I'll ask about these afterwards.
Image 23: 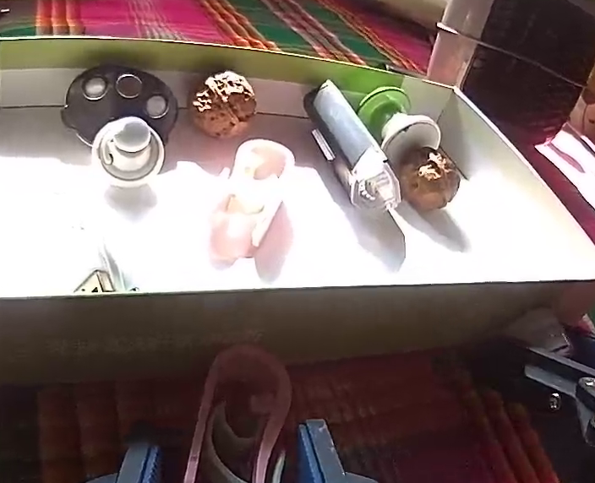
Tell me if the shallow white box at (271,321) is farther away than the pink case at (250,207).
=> No.
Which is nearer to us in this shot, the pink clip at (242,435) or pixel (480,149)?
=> The pink clip at (242,435).
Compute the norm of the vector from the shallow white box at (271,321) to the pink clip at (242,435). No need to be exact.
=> 3 cm.
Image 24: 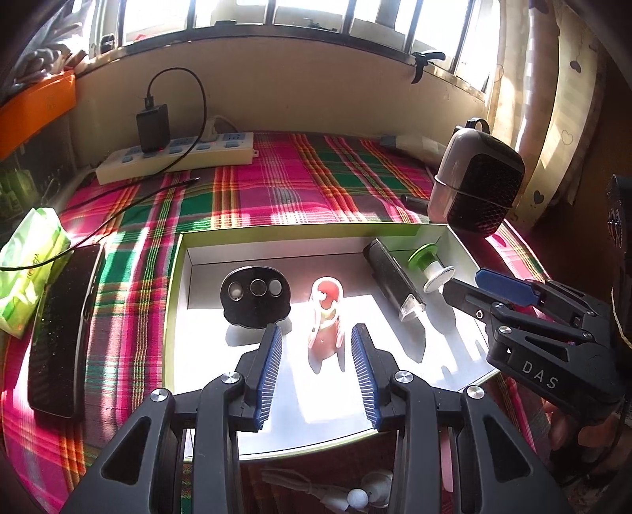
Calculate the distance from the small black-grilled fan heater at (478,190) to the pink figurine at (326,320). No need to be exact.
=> 22 cm.
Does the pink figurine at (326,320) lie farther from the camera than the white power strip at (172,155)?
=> No.
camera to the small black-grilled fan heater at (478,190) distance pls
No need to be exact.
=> 22 cm.
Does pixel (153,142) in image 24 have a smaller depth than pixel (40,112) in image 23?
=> No.
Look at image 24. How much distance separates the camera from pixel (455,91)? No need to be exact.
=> 39 cm.
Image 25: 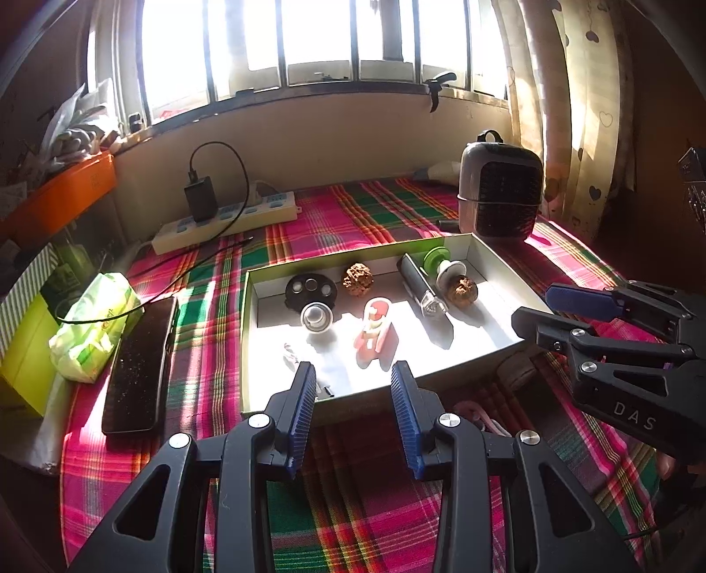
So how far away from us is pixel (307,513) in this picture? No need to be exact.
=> 12 cm.
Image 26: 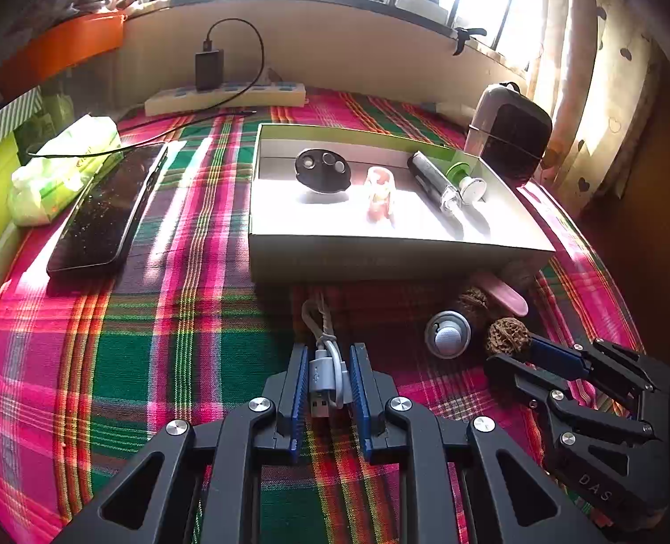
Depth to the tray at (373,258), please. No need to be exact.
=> 15 cm.
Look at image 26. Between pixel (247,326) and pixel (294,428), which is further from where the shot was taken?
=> Pixel (247,326).
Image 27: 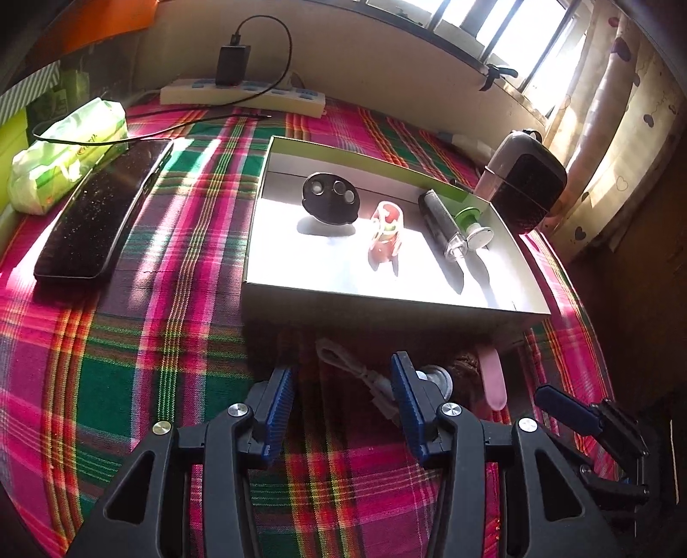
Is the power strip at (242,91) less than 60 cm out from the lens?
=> Yes.
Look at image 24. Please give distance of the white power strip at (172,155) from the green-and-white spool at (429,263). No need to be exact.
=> 34 cm.
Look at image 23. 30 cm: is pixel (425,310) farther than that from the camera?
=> No.
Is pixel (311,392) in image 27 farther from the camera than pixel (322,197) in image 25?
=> No.
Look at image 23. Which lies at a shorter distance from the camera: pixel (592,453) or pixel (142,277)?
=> Pixel (592,453).
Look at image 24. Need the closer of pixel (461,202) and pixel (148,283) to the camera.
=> Pixel (148,283).
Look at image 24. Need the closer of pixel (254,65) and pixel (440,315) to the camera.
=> Pixel (440,315).
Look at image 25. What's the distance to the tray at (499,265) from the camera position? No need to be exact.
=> 24 cm.
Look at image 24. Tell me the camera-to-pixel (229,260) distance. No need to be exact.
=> 19 cm.
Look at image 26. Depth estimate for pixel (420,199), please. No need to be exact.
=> 24 cm.
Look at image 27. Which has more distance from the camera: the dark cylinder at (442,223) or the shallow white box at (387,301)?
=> The dark cylinder.
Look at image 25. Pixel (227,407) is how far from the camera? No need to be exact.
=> 18 cm.
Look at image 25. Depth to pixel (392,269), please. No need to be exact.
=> 28 cm.
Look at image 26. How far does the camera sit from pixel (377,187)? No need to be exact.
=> 20 cm.
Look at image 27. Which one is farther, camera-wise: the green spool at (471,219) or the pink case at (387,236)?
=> The green spool.
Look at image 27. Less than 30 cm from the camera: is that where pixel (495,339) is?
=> Yes.
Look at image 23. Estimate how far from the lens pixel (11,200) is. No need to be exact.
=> 16 cm.
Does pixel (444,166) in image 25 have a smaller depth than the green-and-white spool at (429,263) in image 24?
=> No.
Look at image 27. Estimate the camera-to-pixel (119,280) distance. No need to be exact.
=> 11 cm.
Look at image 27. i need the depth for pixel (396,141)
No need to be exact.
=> 37 cm.
